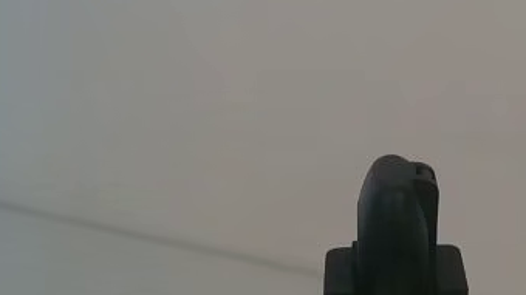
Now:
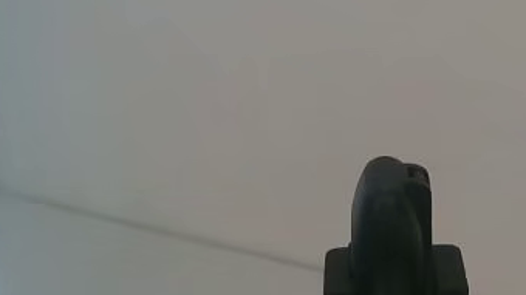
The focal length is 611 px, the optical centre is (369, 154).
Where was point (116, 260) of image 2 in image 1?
[66, 254]
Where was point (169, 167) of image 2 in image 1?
[120, 163]
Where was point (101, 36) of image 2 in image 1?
[53, 30]
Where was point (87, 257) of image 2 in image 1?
[34, 252]
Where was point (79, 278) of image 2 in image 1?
[28, 272]
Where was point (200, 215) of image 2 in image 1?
[151, 211]
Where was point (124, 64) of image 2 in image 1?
[77, 59]
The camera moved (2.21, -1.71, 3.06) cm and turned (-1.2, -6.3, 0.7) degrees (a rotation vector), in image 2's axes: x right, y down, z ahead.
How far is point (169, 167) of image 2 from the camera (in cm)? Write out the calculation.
Match in image 1: (120, 163)
Lens distortion: small
With the camera's turn undone = (120, 163) rotated by (1.2, 6.3, -0.7) degrees = (195, 153)
Shift in x = 195 − 169 = 26 px
Pixels from centre = 195 − 369 = -174 px
Depth = (focal length × move right − pixels from centre × move ahead) ÷ shift = (611 × 2.21 − (-174) × 3.06) ÷ 26 = (1350.31 − (-532.44)) ÷ 26 = 1882.75 ÷ 26 = 72.4 cm
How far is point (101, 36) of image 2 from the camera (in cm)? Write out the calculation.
Match in image 1: (53, 30)
Lens distortion: small
With the camera's turn undone = (53, 30) rotated by (1.2, 6.3, -0.7) degrees = (131, 26)
Shift in x = 131 − 101 = 30 px
Pixels from centre = 131 − 369 = -238 px
Depth = (focal length × move right − pixels from centre × move ahead) ÷ shift = (611 × 2.21 − (-238) × 3.06) ÷ 30 = (1350.31 − (-728.28)) ÷ 30 = 2078.59 ÷ 30 = 69.3 cm
